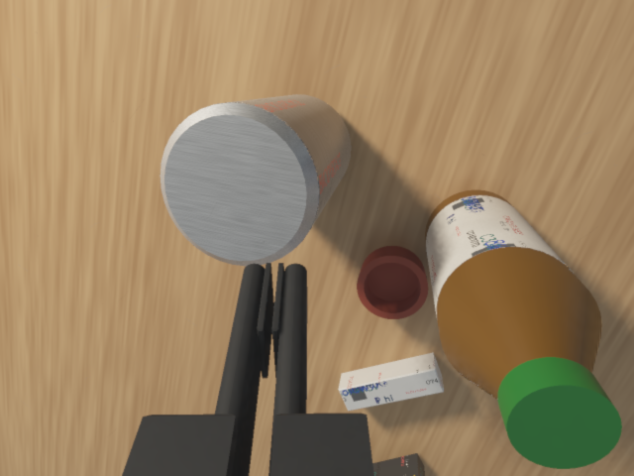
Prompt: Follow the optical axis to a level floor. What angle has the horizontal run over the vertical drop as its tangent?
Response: 22°.

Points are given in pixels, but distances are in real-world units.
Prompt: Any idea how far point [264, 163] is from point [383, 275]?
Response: 6 inches.

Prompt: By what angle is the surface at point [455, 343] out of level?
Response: 63°.

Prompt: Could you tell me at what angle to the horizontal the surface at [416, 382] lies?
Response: 0°.

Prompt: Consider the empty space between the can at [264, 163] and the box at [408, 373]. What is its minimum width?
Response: 5 inches.

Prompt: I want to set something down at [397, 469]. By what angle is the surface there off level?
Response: 90°.

